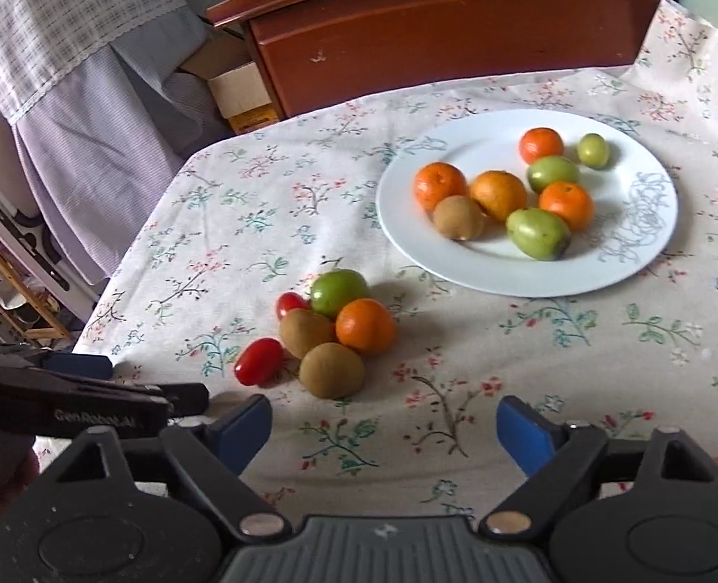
the round green fruit near x=341, y=292 depth estimate - 22.5 cm
the round white ceramic plate near x=644, y=262 depth estimate - 18.7 cm
the small orange mandarin near x=366, y=325 depth estimate - 20.4 cm
the flower-printed cloth-covered table near x=644, y=375 depth estimate - 16.1 cm
